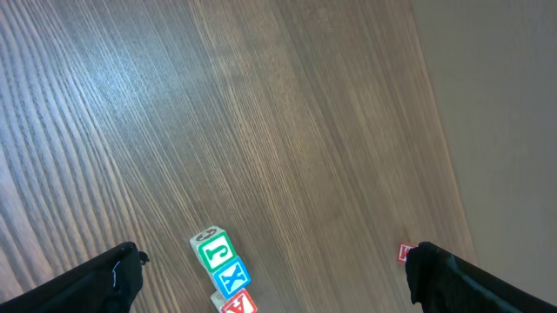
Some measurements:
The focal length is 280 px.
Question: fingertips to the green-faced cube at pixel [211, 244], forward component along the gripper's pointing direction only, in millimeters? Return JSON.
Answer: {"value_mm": 125}

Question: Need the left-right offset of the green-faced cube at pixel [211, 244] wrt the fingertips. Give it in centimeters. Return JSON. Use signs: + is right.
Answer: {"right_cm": -6.1}

